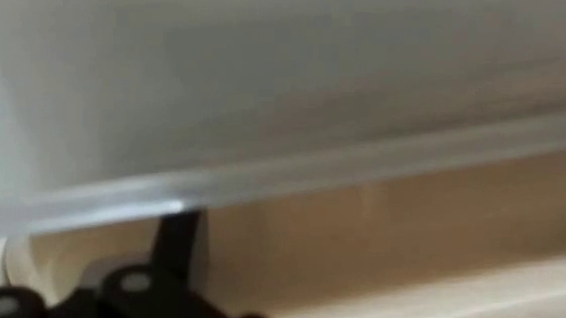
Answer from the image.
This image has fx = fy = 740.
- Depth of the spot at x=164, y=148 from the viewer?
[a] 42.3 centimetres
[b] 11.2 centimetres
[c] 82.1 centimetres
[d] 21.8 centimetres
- [d]
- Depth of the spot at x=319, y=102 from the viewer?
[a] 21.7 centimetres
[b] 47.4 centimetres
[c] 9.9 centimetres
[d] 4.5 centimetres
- [a]
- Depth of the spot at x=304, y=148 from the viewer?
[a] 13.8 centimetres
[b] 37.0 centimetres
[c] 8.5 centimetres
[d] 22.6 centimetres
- [d]
